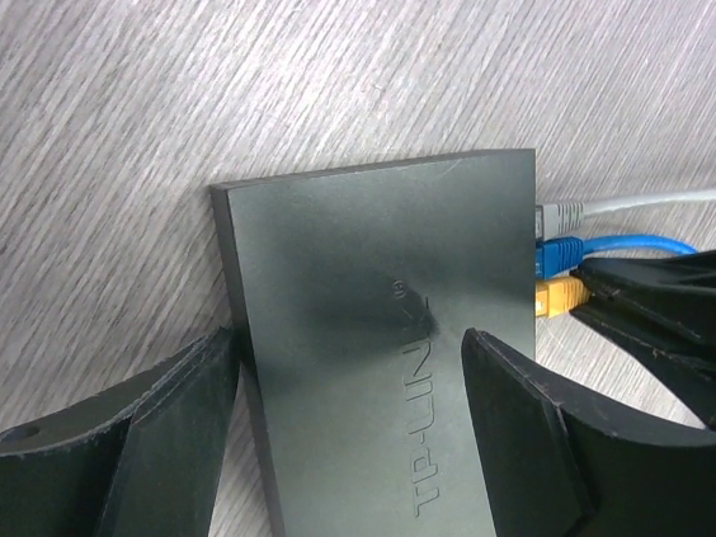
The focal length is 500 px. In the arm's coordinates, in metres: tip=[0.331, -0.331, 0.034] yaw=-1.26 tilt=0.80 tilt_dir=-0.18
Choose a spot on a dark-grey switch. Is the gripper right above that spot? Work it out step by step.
Dark-grey switch: pixel (373, 338)
Spot straight below the gripper: (350, 337)
Gap right in the image ≈ 0.004 m
Gap up in the image ≈ 0.001 m
Image right, in the arm's axes = (cos(yaw), sin(yaw)) = (cos(-1.26), sin(-1.26)) = (0.306, -0.952)
Image up, in the arm's axes = (-sin(yaw), cos(yaw)) = (0.952, 0.306)
Move = gap right × image right + gap up × image up = 0.004 × (0.306, -0.952) + 0.001 × (0.952, 0.306) = (0.002, -0.004) m
Target = tip + move = (0.331, -0.331) + (0.002, -0.004) = (0.333, -0.335) m
Length of the move = √(0.002² + (-0.004)²) = 0.004 m
Lined up (within 0.02 m)? 0.004 < 0.02, so yes
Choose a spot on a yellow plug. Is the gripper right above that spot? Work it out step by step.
Yellow plug: pixel (560, 298)
Spot straight below the gripper: (350, 337)
Gap right in the image ≈ 0.087 m
Gap up in the image ≈ 0.003 m
Image right, in the arm's axes = (cos(yaw), sin(yaw)) = (cos(-1.26), sin(-1.26)) = (0.306, -0.952)
Image up, in the arm's axes = (-sin(yaw), cos(yaw)) = (0.952, 0.306)
Move = gap right × image right + gap up × image up = 0.087 × (0.306, -0.952) + 0.003 × (0.952, 0.306) = (0.029, -0.082) m
Target = tip + move = (0.331, -0.331) + (0.029, -0.082) = (0.360, -0.413) m
Length of the move = √(0.029² + (-0.082)²) = 0.087 m
Lined up (within 0.02 m)? 0.087 ≥ 0.02, so no
